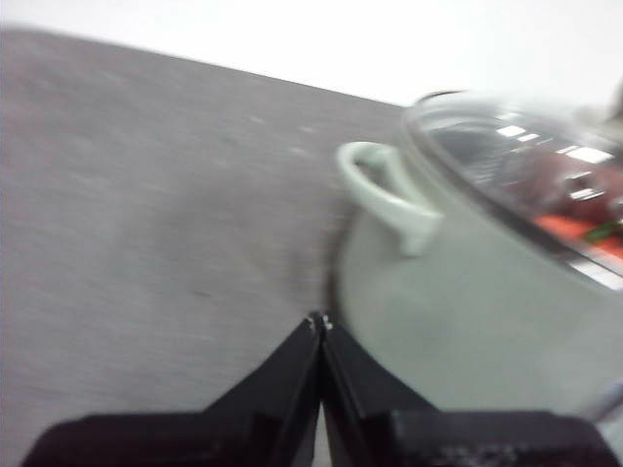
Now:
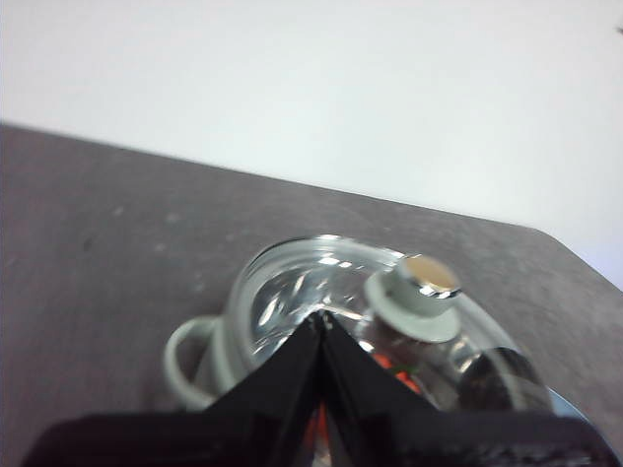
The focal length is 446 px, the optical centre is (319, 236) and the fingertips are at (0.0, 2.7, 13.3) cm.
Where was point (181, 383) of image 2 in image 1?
[372, 186]
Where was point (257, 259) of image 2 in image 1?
[419, 106]
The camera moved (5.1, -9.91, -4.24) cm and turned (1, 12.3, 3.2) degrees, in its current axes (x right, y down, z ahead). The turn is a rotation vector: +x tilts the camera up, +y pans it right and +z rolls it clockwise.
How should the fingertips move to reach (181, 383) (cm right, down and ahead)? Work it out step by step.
Match in image 1: (372, 186)
Lens distortion: small
Corrected for the turn = (372, 186) rotated by (-1, -12.3, -3.2) degrees = (273, 194)
Shift in y = 194 - 383 = -189 px
Pixels from centre = 194 - 236 = -42 px
Depth = (focal length * move down - pixels from centre * move ahead) / shift = (446 * (-9.91) - (-42) * (-4.24)) / (-189) = (-4419.86 - 178.08) / (-189) = -4597.94 / (-189) = 24.3 cm
Right of the camera = (x - centre x) * depth / focal length = (181 - 319) * 24.3 / 446 = -7.5 cm
Down from the camera = (y - centre y) * depth / focal length = (383 - 236) * 24.3 / 446 = 8.0 cm
Offset = (right, down, depth) - fingertips = (-7.5, 8.0, 24.3) - (0.0, 2.7, 13.3) = (-7.5, 5.3, 11.0) cm
Is that point where the fingertips would close? no
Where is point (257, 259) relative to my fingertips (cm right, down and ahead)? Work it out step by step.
Match in image 1: (419, 106)
Lens distortion: small
Corrected for the turn = (419, 106) rotated by (-1, -12.3, -3.2) degrees = (314, 115)
Shift in y = 115 - 259 = -144 px
Pixels from centre = 115 - 236 = -121 px
Depth = (focal length * move down - pixels from centre * move ahead) / shift = (446 * (-9.91) - (-121) * (-4.24)) / (-144) = (-4419.86 - 513.04) / (-144) = -4932.9 / (-144) = 34.3 cm
Right of the camera = (x - centre x) * depth / focal length = (257 - 319) * 34.3 / 446 = -4.8 cm
Down from the camera = (y - centre y) * depth / focal length = (259 - 236) * 34.3 / 446 = 1.8 cm
Offset = (right, down, depth) - fingertips = (-4.8, 1.8, 34.3) - (0.0, 2.7, 13.3) = (-4.8, -0.9, 21.0) cm
Is that point where the fingertips would close? no
